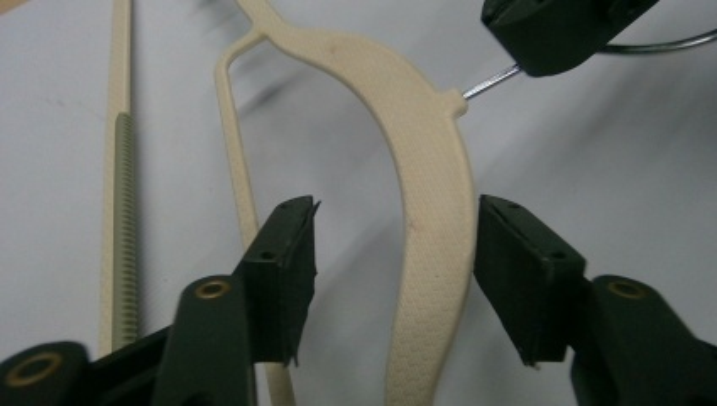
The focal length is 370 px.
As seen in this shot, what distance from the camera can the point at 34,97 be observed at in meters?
0.180

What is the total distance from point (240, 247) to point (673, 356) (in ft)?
0.386

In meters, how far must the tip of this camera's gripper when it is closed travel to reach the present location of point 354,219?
0.027

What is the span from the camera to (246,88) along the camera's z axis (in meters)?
0.174

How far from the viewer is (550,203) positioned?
5.35 inches

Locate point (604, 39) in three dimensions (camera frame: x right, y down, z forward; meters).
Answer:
(0.059, -0.039, 0.087)

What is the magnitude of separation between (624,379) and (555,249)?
25mm

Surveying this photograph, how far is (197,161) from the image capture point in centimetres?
15.5

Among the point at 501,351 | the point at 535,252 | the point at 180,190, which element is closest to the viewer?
the point at 535,252

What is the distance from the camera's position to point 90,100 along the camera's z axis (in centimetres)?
17.7

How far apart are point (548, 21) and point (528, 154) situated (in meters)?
0.072

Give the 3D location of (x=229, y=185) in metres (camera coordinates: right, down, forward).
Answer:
(-0.052, -0.007, 0.148)

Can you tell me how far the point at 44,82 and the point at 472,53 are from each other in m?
0.216

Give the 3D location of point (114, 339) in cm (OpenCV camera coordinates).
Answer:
(-8.0, 4.5, 11.9)

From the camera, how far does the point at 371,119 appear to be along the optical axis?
16.1 centimetres

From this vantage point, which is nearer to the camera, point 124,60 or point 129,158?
point 129,158

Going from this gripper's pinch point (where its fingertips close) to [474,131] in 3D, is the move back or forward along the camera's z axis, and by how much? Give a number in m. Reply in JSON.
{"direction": "forward", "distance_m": 0.042}

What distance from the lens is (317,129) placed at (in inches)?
6.27

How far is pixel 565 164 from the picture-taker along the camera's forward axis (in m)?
0.144

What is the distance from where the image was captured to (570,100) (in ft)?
0.523

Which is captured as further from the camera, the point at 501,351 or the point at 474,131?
the point at 474,131

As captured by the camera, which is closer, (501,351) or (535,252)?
(535,252)

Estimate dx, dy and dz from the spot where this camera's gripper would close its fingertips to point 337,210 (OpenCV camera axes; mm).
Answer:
(-18, -3, 26)

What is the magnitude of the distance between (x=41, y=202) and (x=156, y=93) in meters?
0.067

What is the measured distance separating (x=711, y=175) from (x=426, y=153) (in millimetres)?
124

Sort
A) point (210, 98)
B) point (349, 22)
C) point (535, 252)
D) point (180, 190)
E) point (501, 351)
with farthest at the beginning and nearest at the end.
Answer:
1. point (349, 22)
2. point (210, 98)
3. point (180, 190)
4. point (501, 351)
5. point (535, 252)

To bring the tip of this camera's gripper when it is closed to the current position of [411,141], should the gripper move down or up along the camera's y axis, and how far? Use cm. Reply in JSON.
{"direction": "up", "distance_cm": 2.3}
